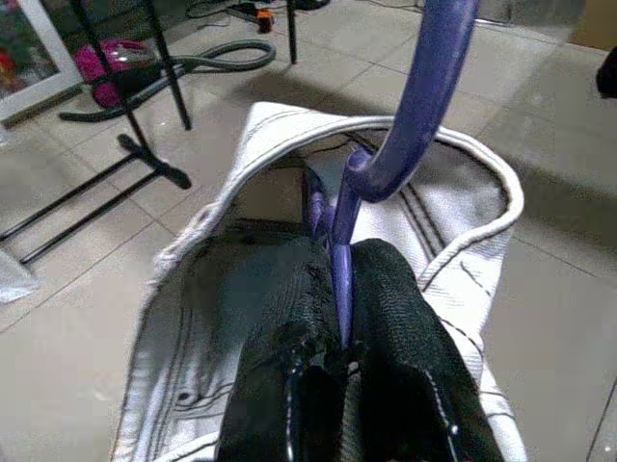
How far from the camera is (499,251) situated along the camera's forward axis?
102mm

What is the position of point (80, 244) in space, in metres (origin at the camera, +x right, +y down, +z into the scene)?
(-0.597, 0.046, 1.013)

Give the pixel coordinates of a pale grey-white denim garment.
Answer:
(212,289)

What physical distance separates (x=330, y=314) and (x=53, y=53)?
1645 mm

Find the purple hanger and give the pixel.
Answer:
[424, 88]

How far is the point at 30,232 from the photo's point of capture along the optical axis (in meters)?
1.056

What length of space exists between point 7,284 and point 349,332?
1101 mm

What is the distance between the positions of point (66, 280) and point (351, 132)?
105.5cm

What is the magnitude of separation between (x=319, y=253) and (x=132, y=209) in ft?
3.635

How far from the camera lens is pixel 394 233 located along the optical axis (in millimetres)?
122

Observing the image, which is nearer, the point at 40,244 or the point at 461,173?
the point at 461,173

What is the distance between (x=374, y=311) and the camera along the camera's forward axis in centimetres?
6.7

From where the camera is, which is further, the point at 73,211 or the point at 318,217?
the point at 73,211

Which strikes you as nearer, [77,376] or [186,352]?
[186,352]

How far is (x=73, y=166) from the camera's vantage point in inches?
47.55

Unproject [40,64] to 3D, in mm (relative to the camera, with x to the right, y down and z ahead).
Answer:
(-916, -554, 1323)

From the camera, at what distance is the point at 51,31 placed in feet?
4.211

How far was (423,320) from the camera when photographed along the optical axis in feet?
0.205

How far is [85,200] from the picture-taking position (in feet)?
3.642
